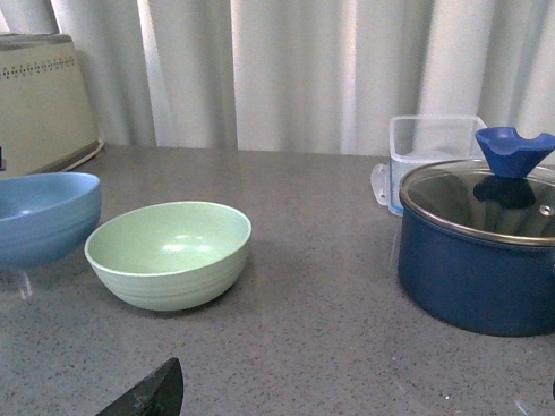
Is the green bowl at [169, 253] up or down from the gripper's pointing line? Down.
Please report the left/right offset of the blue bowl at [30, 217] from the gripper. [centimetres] Left by 23.7 centimeters.
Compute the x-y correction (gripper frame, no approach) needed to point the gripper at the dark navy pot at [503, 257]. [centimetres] Right by 11.8 centimeters, down by 8.1 centimeters.
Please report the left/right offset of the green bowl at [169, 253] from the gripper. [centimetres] Left by 15.9 centimeters.
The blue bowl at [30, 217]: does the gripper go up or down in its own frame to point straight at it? Down.
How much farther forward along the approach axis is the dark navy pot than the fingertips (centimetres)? 20.2 centimeters.
